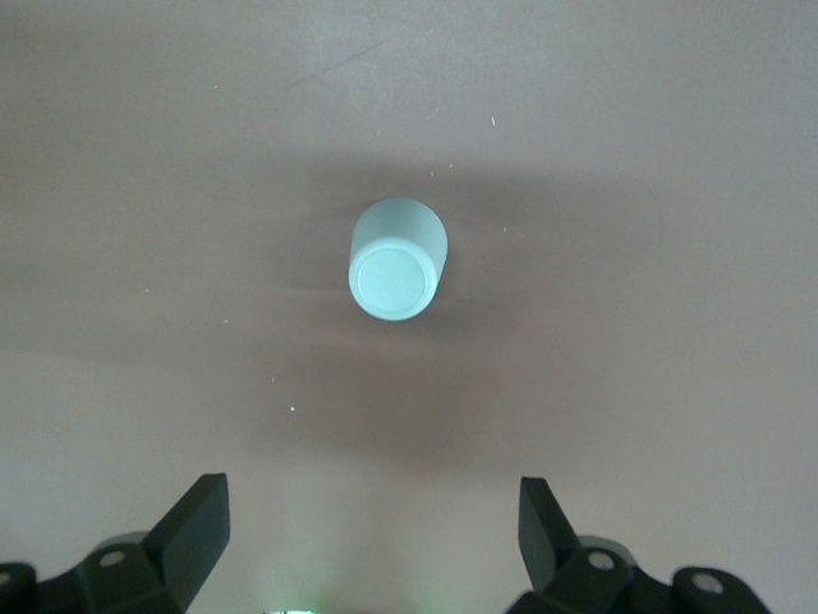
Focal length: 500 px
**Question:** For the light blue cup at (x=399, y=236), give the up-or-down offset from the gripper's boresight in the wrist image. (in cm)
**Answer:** The light blue cup at (x=399, y=236) is 8.8 centimetres up.

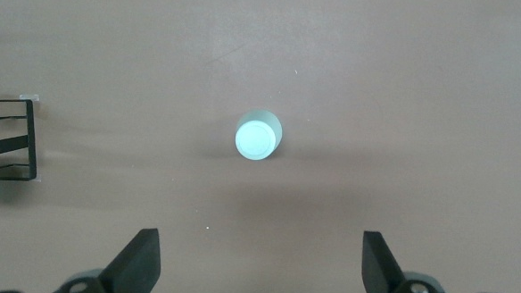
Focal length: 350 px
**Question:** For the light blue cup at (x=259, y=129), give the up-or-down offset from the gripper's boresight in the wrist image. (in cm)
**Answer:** The light blue cup at (x=259, y=129) is 0.1 centimetres up.

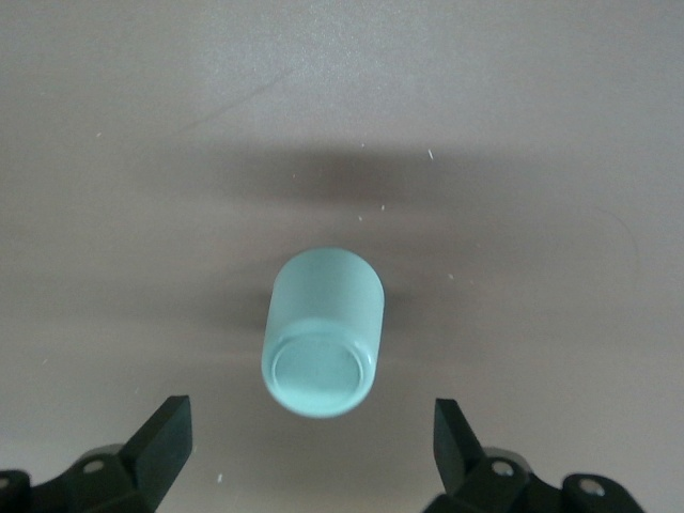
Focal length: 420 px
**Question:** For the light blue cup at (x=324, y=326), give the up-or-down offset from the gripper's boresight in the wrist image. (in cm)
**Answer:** The light blue cup at (x=324, y=326) is 2.6 centimetres up.

